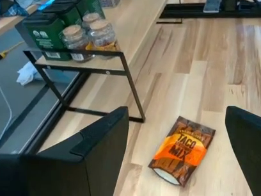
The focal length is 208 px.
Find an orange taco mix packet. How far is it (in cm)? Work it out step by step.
Pixel: (182, 150)
Endpoints: (164, 138), (201, 162)
Apparent size = sqrt((201 - 164)^2 + (162 - 138)^2) = 44 px
Actual size: about 7.8 cm
Distance = focal length * actual size / apparent size = 208 * 7.8 / 44 = 36.9 cm
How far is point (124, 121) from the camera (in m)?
0.094
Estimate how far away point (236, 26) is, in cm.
64.7
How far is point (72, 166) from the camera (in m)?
0.053
